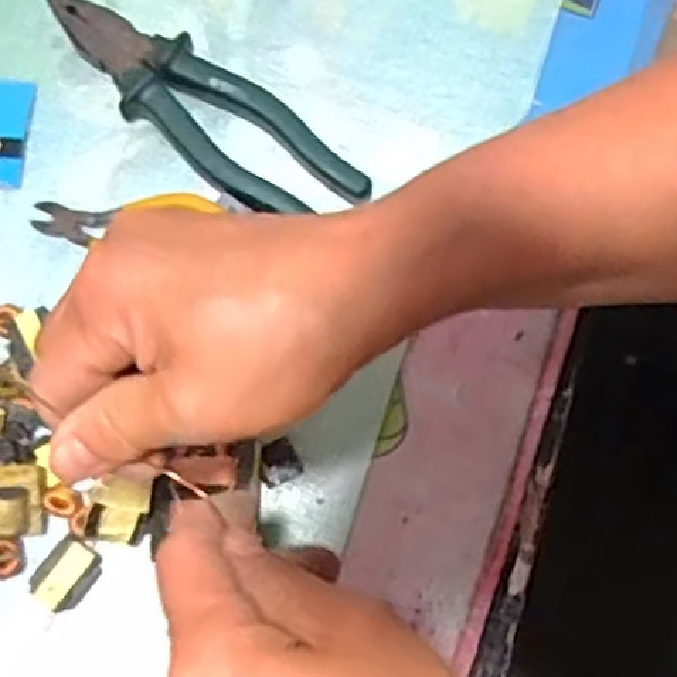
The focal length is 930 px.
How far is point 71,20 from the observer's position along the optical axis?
0.474 meters

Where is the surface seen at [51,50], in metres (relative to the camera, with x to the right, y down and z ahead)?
(-0.155, -0.156, 0.487)

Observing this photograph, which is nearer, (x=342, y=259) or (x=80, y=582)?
(x=342, y=259)

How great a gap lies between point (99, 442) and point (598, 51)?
362 mm

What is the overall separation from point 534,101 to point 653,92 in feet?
0.725

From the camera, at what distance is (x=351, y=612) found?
0.259 m

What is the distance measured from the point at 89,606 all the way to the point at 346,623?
22.7cm

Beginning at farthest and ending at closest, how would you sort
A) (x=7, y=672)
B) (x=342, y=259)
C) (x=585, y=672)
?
(x=585, y=672), (x=7, y=672), (x=342, y=259)

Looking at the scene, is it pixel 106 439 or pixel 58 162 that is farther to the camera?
pixel 58 162

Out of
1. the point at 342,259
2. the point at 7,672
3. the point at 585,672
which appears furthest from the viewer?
the point at 585,672

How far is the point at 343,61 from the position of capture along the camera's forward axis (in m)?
0.487

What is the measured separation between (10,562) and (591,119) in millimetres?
328

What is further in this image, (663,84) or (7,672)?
(7,672)

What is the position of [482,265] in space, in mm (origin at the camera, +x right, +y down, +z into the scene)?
(40, -20, 258)

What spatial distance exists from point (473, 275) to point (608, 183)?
4.5cm

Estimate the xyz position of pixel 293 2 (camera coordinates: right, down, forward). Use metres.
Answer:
(-0.024, -0.183, 0.496)

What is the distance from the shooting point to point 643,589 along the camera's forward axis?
2.410 feet

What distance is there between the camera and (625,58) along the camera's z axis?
0.505 metres

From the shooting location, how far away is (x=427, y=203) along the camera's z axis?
25.9 centimetres

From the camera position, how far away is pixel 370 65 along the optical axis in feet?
1.598

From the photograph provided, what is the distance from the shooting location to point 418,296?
0.839 feet

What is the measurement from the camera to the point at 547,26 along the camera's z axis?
0.494 meters

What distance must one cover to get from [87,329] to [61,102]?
0.871 feet
